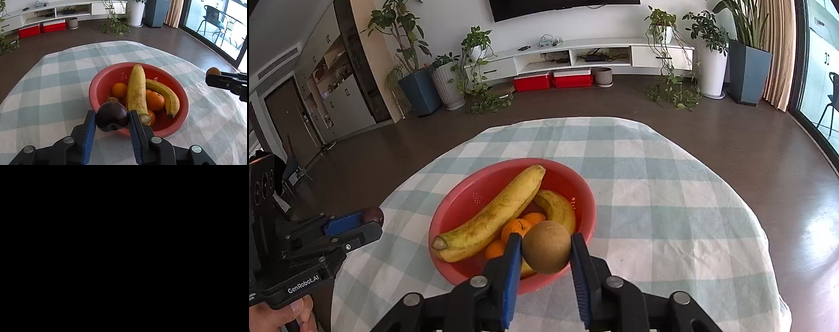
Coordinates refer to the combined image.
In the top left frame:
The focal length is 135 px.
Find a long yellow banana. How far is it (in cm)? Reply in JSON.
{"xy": [137, 91], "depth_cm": 24.3}
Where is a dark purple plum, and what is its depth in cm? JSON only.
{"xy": [113, 118], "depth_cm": 10.7}
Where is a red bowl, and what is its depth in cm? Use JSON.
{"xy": [182, 91], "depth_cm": 25.9}
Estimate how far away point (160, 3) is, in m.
1.811
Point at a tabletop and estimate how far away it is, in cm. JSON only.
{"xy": [40, 93], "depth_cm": 29.7}
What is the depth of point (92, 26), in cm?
196.8
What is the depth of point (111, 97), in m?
0.281
